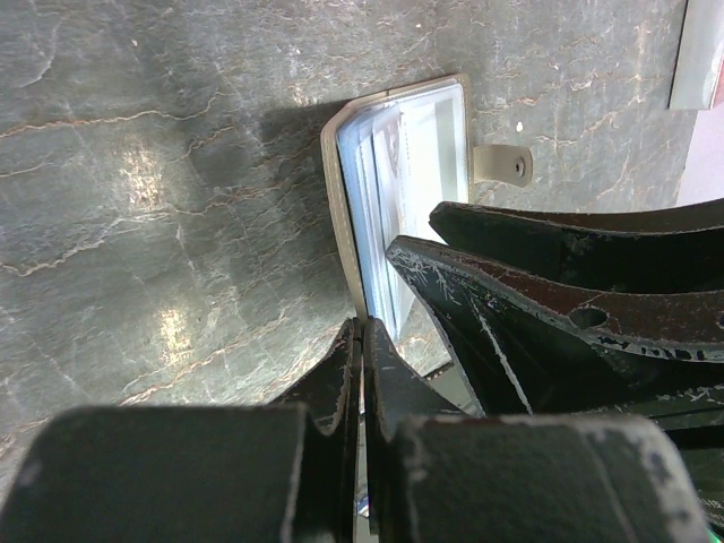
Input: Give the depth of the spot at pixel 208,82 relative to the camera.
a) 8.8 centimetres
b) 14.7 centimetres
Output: b
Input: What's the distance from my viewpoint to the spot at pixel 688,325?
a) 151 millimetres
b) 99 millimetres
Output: b
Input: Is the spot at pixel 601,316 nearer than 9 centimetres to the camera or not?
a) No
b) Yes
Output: a
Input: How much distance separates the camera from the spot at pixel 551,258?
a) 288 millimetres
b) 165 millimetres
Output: b
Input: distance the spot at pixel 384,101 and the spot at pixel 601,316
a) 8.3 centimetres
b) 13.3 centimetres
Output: b
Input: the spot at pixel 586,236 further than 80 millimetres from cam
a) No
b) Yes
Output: b
